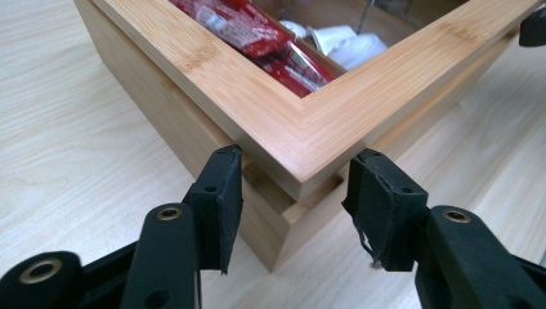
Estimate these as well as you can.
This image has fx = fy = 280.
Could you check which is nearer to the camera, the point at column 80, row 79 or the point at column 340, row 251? the point at column 340, row 251
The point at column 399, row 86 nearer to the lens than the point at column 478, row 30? yes
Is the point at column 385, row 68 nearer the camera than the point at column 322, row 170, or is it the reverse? the point at column 322, row 170
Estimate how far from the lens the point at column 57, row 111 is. 20.8 cm
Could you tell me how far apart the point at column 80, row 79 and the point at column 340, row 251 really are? 24.1 cm
